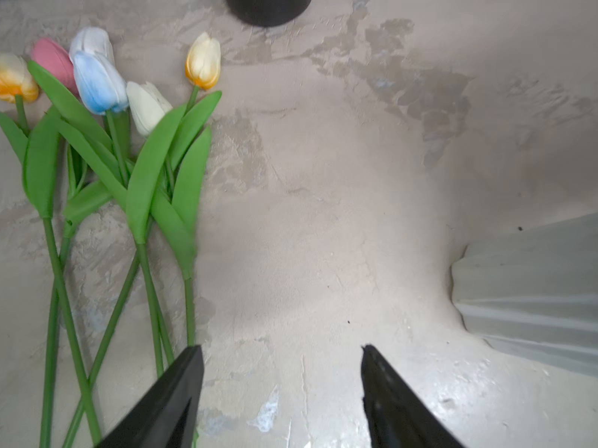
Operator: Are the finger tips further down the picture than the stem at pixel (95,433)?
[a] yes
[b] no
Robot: [b]
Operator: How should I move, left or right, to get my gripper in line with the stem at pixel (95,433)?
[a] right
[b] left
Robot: [b]
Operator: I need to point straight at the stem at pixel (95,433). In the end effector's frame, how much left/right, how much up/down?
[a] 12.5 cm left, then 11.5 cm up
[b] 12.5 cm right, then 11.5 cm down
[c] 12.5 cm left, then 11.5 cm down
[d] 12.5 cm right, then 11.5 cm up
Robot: [c]
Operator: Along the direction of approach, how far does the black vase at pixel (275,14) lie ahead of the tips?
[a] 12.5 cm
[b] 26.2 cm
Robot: [b]
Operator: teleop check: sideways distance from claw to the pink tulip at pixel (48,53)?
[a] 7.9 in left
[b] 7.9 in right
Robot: [a]
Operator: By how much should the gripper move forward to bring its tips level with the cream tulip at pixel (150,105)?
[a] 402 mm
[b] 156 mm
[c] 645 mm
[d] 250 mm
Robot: [b]
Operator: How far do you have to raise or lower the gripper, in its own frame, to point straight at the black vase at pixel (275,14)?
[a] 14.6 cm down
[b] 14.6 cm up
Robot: [b]
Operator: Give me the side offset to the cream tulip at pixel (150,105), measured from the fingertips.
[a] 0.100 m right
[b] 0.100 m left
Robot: [b]
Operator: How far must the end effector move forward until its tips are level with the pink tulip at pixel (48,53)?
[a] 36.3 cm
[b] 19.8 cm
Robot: [b]
